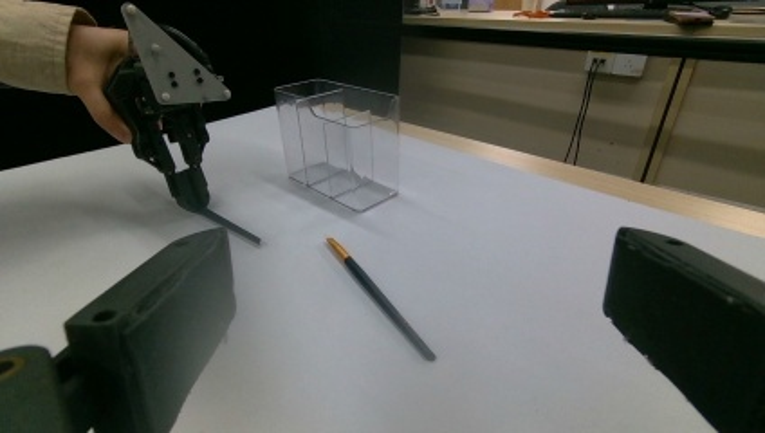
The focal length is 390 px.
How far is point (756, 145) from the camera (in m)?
1.145
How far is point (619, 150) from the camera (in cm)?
135.5
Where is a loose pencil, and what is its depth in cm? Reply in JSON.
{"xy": [385, 302], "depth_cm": 26.5}
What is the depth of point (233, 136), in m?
0.583
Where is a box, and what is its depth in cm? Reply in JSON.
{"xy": [338, 145], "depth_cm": 35.5}
